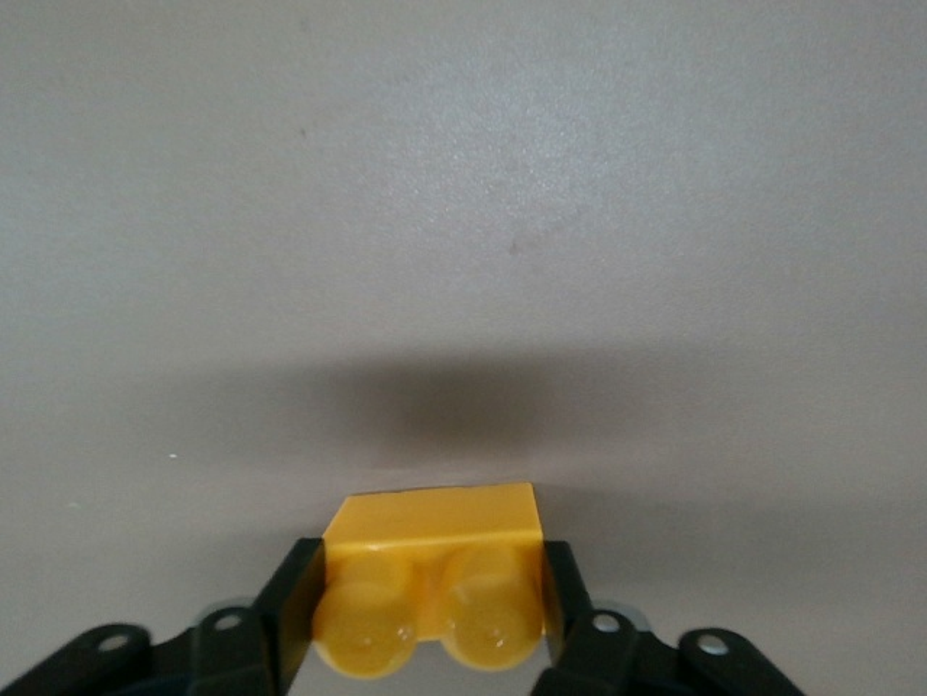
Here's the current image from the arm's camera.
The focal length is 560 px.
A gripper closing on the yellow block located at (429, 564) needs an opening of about 5.4 cm.
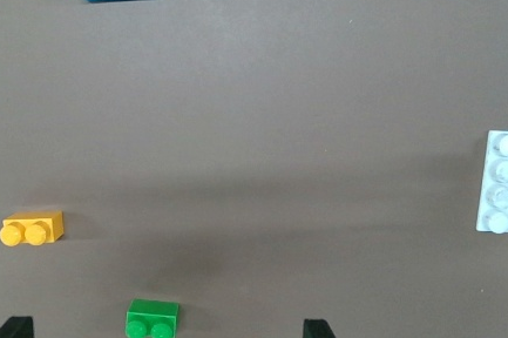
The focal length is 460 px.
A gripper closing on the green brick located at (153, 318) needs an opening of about 6.3 cm.
